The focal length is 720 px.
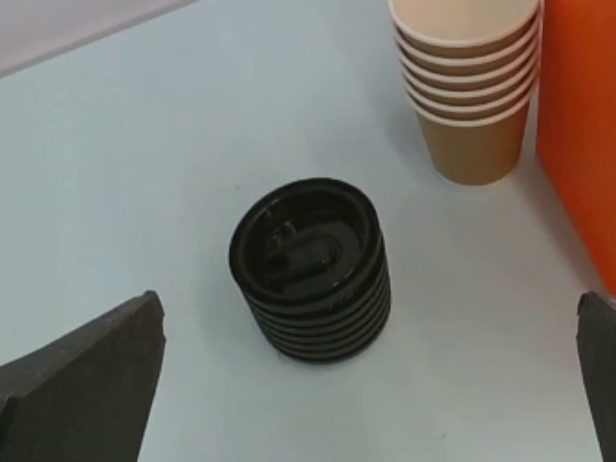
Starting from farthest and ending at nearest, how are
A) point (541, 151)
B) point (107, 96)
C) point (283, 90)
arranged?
1. point (107, 96)
2. point (283, 90)
3. point (541, 151)

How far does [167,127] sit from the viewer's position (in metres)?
0.616

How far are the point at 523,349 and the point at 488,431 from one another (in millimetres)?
57

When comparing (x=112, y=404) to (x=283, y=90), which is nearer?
(x=112, y=404)

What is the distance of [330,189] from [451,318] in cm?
11.7

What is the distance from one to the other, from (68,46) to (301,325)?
45.1cm

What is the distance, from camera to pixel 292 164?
0.563 metres

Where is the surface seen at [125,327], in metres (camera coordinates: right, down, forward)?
(-0.033, 0.017, 0.133)

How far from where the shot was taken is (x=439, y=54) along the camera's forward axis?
1.304ft

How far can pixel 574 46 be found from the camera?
37.3cm

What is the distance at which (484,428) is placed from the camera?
16.39 inches

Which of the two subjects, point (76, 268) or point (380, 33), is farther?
point (380, 33)

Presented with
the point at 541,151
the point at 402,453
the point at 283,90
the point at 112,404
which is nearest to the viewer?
the point at 112,404

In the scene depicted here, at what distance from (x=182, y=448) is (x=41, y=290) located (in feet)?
0.583

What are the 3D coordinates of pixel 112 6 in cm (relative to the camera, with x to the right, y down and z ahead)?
(-18.8, -21.8, 71.3)

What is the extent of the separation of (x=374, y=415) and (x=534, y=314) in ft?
0.394

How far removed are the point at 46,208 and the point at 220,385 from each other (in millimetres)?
230

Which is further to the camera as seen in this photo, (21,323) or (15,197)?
(15,197)

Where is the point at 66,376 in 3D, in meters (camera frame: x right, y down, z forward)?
(-0.035, 0.021, 0.108)

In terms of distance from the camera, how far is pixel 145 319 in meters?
0.144

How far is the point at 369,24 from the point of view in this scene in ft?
2.069

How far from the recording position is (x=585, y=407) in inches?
16.08

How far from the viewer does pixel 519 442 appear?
407mm
